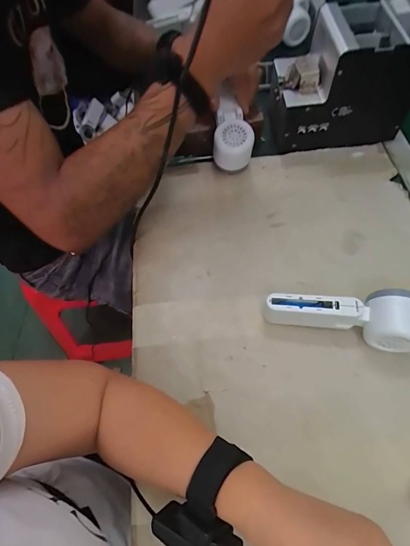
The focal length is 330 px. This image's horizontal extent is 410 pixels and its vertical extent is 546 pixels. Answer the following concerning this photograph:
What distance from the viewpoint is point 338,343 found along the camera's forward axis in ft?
1.25

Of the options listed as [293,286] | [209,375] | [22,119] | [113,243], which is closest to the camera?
[22,119]

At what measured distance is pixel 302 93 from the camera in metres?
0.49

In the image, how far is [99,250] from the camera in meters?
0.58

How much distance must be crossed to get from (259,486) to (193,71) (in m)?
0.37

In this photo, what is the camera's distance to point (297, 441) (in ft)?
1.09

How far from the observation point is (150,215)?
18.80 inches

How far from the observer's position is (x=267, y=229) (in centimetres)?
46.6

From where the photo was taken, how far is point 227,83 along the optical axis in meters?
0.49

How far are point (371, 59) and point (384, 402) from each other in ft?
1.35

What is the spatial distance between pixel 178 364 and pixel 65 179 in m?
0.24

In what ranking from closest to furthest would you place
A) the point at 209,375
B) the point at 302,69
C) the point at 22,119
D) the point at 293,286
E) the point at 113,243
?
the point at 22,119, the point at 209,375, the point at 293,286, the point at 302,69, the point at 113,243

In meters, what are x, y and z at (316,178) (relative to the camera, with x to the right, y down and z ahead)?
(0.169, -0.142, 0.510)

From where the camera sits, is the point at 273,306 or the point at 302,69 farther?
the point at 302,69

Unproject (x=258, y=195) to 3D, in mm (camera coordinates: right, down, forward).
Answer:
(79, -113, 493)

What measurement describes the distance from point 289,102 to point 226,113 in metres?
0.09

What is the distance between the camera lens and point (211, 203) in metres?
0.48

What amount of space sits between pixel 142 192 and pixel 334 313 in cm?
26.4

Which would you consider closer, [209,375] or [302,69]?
[209,375]

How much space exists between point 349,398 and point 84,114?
1.03m

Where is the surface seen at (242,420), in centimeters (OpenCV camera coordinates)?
(4.0, 16.0, 34.3)

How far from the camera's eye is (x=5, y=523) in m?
0.18

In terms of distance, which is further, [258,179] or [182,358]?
[258,179]
